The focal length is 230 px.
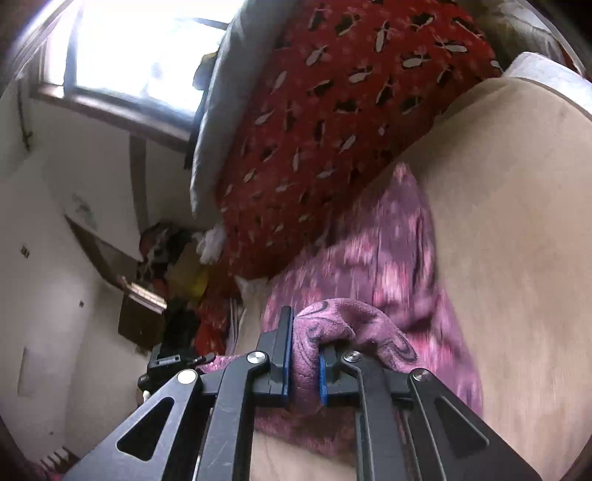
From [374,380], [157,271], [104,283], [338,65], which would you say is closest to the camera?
[374,380]

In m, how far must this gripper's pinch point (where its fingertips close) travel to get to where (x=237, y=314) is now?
0.853

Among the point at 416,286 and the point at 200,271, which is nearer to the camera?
the point at 416,286

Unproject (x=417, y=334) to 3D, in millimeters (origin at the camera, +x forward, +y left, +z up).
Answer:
(166, -104, -69)

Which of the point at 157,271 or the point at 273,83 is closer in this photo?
the point at 273,83

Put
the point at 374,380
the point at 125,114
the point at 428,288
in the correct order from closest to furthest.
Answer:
the point at 374,380
the point at 428,288
the point at 125,114

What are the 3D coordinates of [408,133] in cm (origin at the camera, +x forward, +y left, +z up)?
(33.5, -20.3, 21.8)

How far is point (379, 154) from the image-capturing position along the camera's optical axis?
384 millimetres

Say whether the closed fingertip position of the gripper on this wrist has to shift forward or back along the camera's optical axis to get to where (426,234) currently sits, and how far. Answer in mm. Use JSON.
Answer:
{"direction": "forward", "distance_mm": 68}

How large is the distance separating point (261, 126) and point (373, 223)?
11.18 inches

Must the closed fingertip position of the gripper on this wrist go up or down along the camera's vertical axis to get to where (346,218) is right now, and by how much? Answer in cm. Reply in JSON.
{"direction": "up", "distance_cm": 9.9}

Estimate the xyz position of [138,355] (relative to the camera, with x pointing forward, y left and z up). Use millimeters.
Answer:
(2437, 2268, -1466)

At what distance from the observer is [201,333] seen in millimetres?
1015

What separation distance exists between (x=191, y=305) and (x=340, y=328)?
123.5 centimetres

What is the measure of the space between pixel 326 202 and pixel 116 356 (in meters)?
3.615

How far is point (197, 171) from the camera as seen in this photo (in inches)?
18.63

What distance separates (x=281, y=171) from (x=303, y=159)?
0.058 meters

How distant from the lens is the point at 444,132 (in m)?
0.238

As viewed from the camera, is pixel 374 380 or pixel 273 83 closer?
pixel 374 380

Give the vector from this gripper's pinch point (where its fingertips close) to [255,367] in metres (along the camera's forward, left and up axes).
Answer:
(-0.057, 0.016, -0.004)

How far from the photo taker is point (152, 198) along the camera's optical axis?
3.287 feet

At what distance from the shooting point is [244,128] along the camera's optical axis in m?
0.396

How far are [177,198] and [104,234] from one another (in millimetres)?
1141

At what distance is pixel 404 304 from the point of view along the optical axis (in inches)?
6.97

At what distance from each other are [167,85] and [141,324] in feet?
9.920

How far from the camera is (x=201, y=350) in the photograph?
0.961m

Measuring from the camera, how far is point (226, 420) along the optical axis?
1.87 inches
